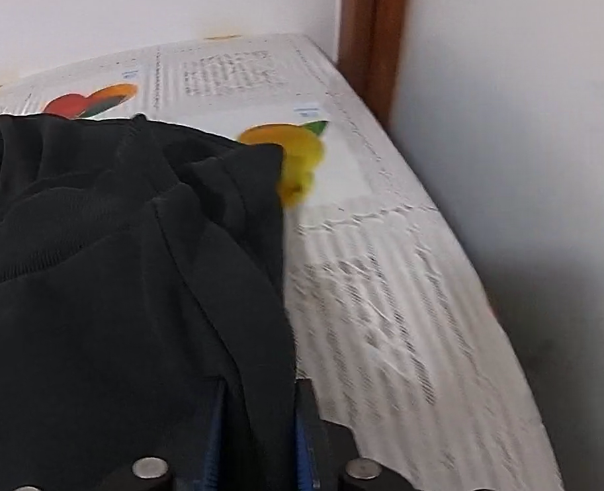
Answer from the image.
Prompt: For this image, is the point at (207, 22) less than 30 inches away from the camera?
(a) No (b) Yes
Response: b

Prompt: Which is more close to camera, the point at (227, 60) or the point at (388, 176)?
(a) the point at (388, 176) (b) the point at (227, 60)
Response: a

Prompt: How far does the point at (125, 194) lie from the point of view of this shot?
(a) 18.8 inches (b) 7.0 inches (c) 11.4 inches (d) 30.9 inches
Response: b

